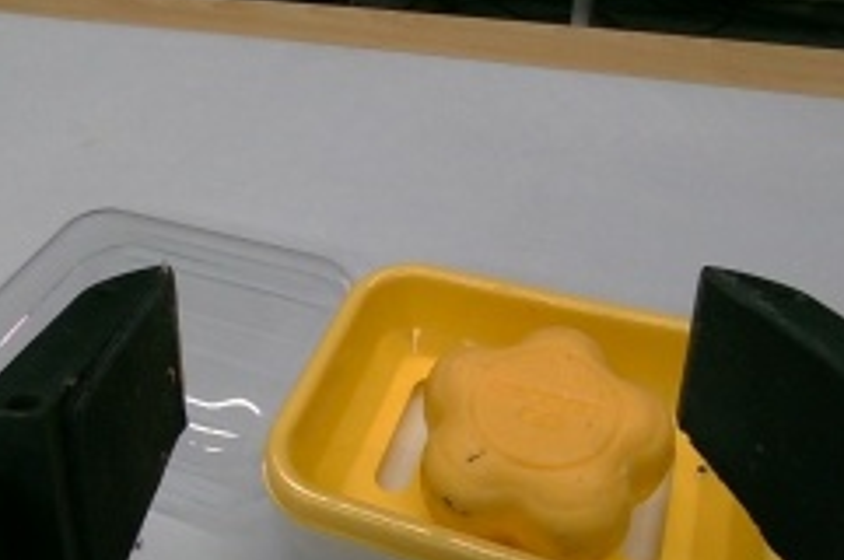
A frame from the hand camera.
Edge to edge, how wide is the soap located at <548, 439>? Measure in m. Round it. 0.06
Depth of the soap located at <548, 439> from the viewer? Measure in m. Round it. 0.18
